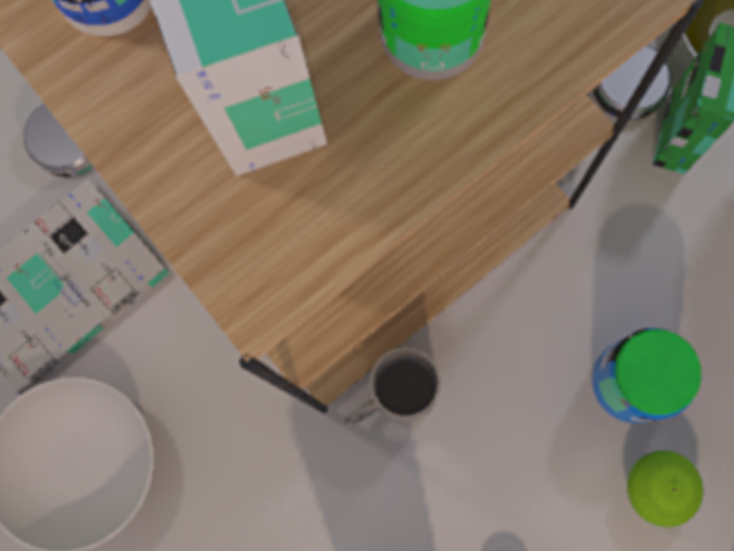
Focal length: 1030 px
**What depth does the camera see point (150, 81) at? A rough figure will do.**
631 mm

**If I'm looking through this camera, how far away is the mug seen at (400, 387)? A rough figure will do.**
1114 mm

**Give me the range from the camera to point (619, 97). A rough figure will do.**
1129 mm

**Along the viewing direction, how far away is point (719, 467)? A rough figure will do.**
1088 mm

